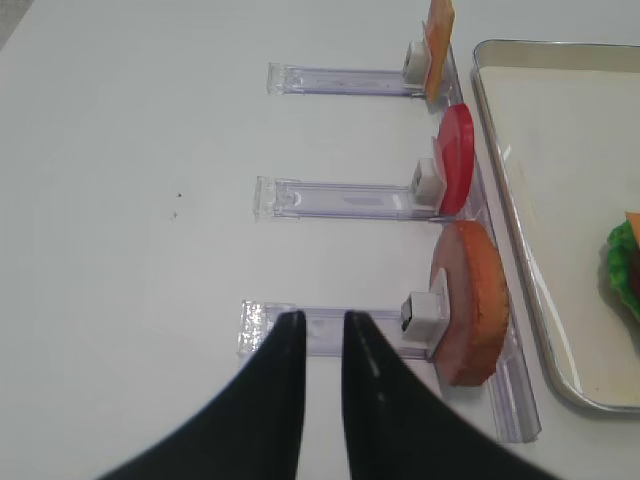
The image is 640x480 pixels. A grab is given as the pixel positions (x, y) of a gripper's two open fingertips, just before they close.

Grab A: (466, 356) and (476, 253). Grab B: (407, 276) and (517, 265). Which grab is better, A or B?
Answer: B

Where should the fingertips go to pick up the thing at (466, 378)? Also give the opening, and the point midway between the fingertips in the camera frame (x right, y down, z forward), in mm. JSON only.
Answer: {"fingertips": [[419, 288], [525, 319]], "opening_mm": 58, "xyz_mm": [84, 47, 274]}

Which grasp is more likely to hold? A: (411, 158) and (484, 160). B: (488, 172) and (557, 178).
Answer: A

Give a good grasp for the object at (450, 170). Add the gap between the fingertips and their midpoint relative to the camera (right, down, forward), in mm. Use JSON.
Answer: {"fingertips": [[417, 154], [476, 156]], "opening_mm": 43, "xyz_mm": [93, -46, 361]}

